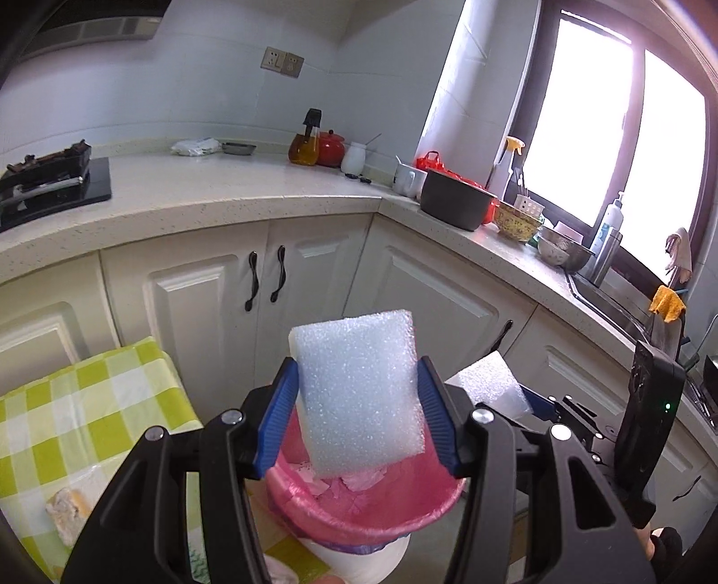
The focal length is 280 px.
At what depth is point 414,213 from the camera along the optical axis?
589 mm

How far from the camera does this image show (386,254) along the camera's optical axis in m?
0.695

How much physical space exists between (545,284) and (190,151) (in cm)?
90.8

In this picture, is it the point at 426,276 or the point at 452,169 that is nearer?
the point at 426,276

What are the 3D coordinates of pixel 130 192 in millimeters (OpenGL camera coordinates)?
(-336, 154, -284)

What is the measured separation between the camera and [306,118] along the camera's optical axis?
71.6 cm

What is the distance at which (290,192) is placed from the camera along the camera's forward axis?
44.5 centimetres

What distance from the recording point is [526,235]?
671 mm

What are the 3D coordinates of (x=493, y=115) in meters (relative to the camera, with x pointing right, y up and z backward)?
(0.558, 0.741, -0.855)

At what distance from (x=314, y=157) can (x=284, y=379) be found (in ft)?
2.741

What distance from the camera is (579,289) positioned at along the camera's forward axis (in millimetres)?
608

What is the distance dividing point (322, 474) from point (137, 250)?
0.360m

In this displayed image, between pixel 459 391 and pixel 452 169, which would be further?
pixel 452 169

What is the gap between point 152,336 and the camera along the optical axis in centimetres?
36.5

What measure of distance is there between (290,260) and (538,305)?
1.728 ft

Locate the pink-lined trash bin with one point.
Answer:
(359, 517)

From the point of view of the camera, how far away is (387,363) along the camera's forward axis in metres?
0.126

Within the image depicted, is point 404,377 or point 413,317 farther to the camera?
point 413,317

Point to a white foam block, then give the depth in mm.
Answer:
(359,391), 122 mm
